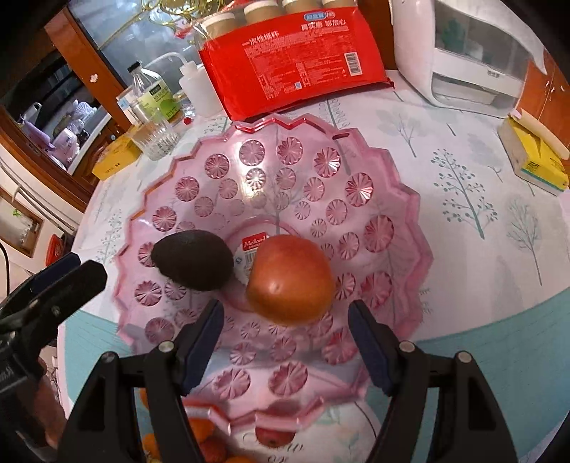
Query: In this image, which is closer: the dark avocado near column 192, row 260 or the red-orange apple near column 290, row 281?
Result: The red-orange apple.
Query: Which is closer: the point at column 120, row 313, the point at column 377, row 139?
Result: The point at column 120, row 313.
Query: Estimate how far from the lens the point at column 178, row 243 is. Answer in mm.
Result: About 174 mm.
Query: distance the red-orange apple near column 290, row 281 and the dark avocado near column 192, row 260
Answer in mm.
Result: About 89 mm.
Query: Does the point at column 194, row 69 sit beyond the 110 mm mark from the camera?
Result: Yes.
Query: In three-dimensional space, how far apart are the point at column 120, row 313 and the point at column 331, row 212 (mm)?
Result: About 220 mm.
Query: camera to the point at column 331, row 212 longer than camera to the point at column 344, row 290?
Result: Yes.
